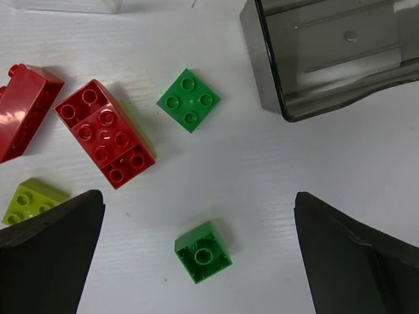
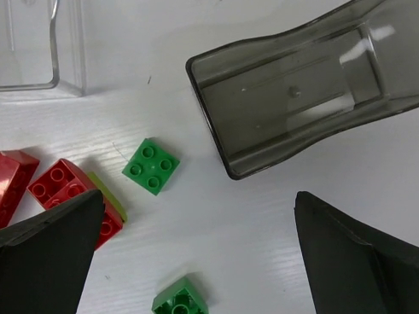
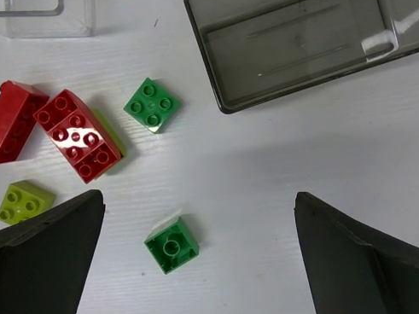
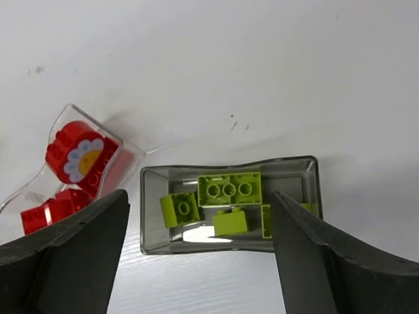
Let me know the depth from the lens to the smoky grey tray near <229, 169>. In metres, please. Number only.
0.344
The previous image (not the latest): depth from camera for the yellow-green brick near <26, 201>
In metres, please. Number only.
0.262
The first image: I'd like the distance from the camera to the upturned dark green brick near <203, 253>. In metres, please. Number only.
0.251
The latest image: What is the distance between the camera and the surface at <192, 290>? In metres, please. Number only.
0.349
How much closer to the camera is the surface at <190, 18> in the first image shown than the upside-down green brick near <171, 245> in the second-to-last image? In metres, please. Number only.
0.038
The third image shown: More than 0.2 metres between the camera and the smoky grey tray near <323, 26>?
Yes.
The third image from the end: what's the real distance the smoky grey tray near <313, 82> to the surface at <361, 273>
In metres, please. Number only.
0.215
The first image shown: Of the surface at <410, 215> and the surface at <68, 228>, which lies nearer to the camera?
surface at <68, 228>
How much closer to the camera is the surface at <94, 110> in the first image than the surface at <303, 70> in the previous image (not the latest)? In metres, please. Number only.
0.063
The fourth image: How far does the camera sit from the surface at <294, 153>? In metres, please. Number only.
0.350
